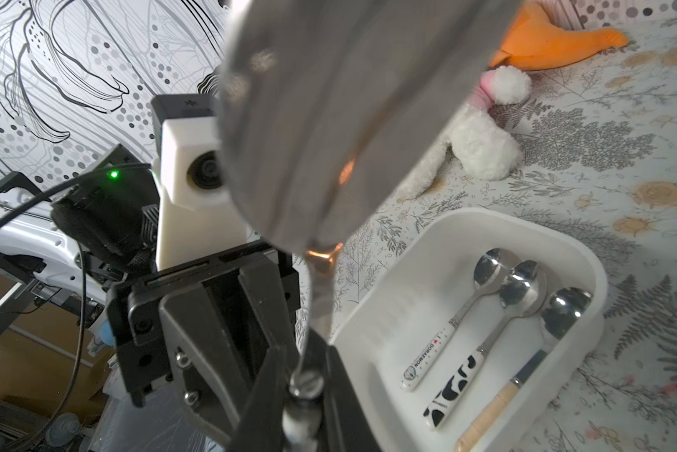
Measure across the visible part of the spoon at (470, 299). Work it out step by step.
True size: about 17.8 cm
Edge pixels: (403, 389), (507, 250)
Size in the image = sqrt((507 - 403)^2 + (389 - 250)^2) = 174 px
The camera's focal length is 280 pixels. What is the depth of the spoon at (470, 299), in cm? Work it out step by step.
Distance = focal length * true size / size in the image = 280 * 17.8 / 174 = 28.6 cm
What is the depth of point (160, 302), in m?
0.125
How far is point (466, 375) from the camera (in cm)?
26.3
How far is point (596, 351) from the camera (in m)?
0.225
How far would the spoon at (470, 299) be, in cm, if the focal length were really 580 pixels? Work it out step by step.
Distance = focal length * true size / size in the image = 580 * 17.8 / 174 = 59.3 cm
